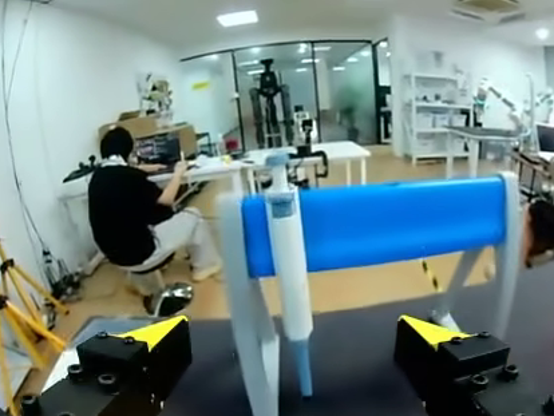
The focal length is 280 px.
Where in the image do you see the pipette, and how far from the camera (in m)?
(285,269), 0.206 m

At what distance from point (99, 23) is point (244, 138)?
12.147 feet

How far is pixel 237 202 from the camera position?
0.757ft

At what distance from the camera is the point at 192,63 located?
5.281 m

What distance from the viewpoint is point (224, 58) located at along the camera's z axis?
521.4 cm

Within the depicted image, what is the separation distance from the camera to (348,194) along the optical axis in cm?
23.2

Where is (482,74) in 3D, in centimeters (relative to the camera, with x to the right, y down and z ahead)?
(348.7, -236.3, 355.0)

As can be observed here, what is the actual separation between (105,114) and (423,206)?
3540 mm

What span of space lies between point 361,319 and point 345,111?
560.3 centimetres

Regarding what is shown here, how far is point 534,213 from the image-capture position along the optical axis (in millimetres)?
1101

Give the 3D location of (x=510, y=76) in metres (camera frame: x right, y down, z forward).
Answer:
(4.171, -2.450, 3.431)

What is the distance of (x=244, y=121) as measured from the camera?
567.5 centimetres

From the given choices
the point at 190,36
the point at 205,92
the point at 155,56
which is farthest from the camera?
the point at 205,92

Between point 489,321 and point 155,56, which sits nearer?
point 489,321

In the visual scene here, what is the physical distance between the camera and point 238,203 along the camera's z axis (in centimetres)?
23.1

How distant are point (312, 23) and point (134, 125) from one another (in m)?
3.680

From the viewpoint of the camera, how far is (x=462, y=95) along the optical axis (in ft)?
12.350

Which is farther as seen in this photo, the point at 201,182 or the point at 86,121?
the point at 201,182
